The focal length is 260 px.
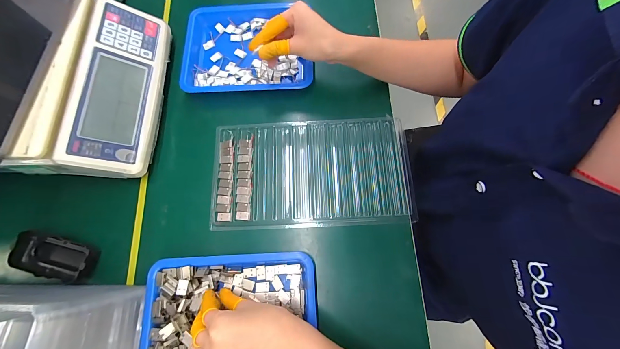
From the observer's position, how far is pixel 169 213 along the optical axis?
0.387 meters

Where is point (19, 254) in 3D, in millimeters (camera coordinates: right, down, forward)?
(-396, 108, 356)

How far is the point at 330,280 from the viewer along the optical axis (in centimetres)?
36.0

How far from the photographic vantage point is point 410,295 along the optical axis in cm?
34.5

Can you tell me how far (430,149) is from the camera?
14.53 inches

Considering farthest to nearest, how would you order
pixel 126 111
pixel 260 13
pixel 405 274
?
pixel 260 13
pixel 126 111
pixel 405 274

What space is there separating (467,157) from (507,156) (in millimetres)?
52

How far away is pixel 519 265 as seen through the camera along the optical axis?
7.87 inches

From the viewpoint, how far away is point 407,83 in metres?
0.410

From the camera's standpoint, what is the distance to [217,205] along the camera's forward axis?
1.251ft

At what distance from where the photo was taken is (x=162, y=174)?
401 mm

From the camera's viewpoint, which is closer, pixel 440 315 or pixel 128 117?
pixel 128 117

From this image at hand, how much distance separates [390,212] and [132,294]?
35.4cm

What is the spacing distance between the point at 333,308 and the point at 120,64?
47.5 cm

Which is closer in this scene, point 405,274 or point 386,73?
point 405,274

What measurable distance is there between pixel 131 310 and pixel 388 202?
0.358m

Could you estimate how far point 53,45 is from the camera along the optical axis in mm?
347

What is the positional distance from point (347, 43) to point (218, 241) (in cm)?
32.8

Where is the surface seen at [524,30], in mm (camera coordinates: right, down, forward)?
(187, -125, 228)

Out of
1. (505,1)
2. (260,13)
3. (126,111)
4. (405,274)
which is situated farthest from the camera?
(260,13)

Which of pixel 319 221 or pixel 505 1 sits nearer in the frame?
pixel 505 1

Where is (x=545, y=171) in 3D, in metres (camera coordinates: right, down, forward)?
(0.153, -0.002, 0.170)

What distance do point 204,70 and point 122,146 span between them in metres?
0.180
